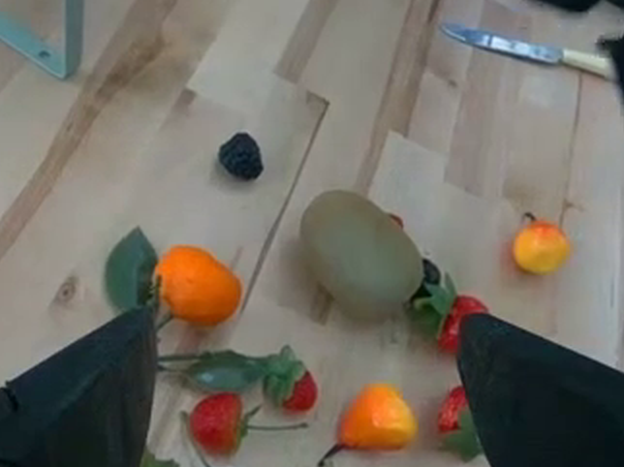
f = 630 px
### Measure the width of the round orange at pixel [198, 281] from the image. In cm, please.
About 4.1cm, judging by the image.

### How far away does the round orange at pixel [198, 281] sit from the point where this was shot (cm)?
Depth: 28.6cm.

